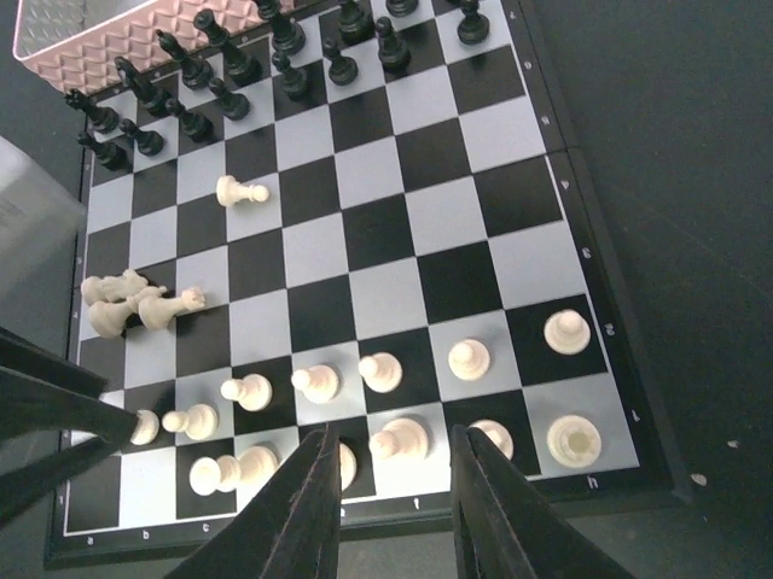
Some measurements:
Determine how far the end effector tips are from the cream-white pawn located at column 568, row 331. The cream-white pawn located at column 568, row 331 is 101 millimetres away.
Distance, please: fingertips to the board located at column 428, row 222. The gap is 133 millimetres.
